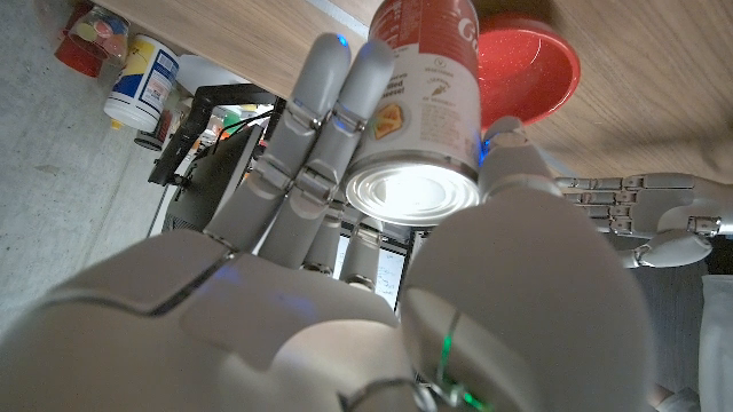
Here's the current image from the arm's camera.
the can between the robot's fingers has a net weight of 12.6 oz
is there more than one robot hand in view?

yes, there are two

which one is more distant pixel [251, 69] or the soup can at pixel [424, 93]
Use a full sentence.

Comparing how far pixel [251, 69] and the soup can at pixel [424, 93] are from the camera, the farther is pixel [251, 69].

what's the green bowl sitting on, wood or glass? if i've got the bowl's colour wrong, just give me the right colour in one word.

red

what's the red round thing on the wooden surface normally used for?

holding food

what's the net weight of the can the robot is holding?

12.6 oz

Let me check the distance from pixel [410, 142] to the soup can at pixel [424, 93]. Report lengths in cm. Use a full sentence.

The estimated distance from the soup can at pixel [424, 93] to pixel [410, 142] is 2.2 cm.

